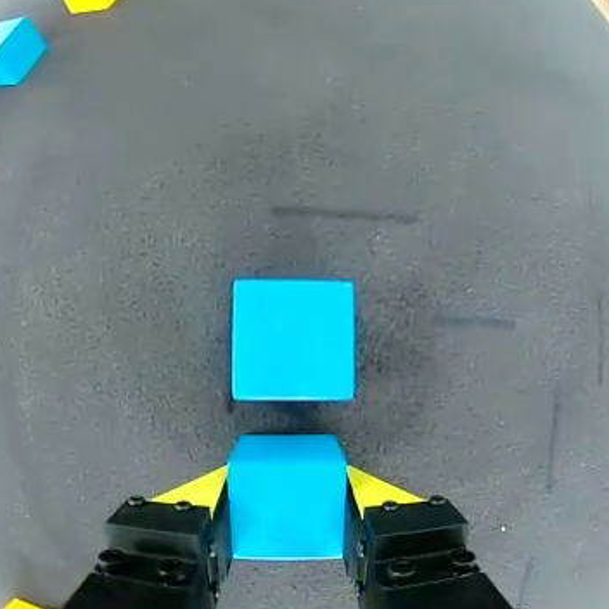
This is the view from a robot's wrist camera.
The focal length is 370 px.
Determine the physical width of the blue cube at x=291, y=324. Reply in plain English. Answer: To fit around the blue cube at x=291, y=324, the fingers should spread 2.9 centimeters.
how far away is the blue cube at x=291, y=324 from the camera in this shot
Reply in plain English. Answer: The blue cube at x=291, y=324 is at a depth of 8.8 centimeters.
